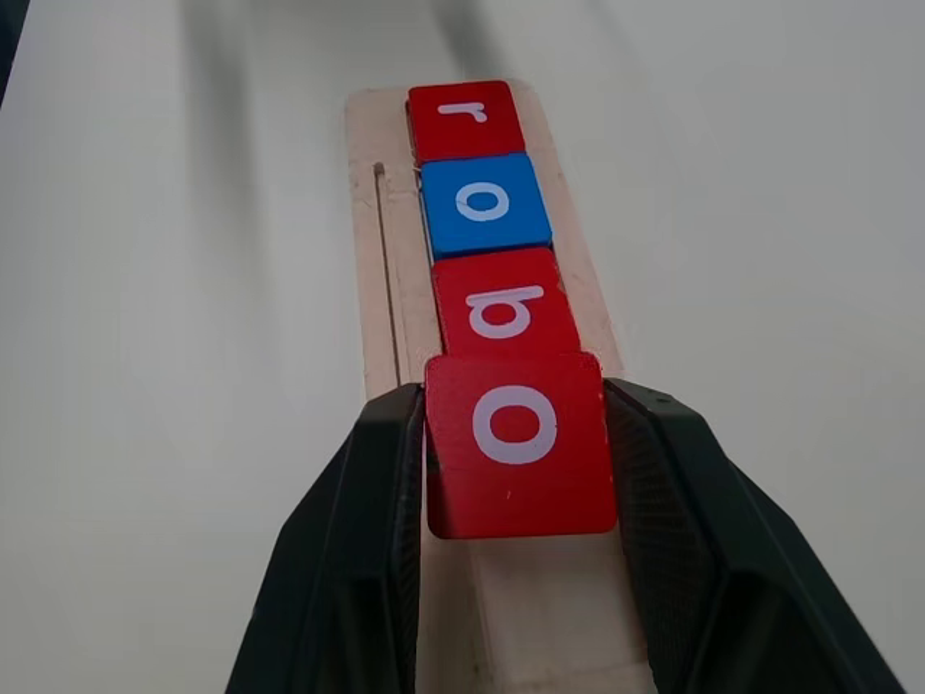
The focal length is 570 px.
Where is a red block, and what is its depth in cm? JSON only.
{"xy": [515, 425], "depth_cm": 9.1}
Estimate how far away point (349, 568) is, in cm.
6.0
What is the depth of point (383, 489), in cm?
6.8
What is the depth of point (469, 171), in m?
0.14
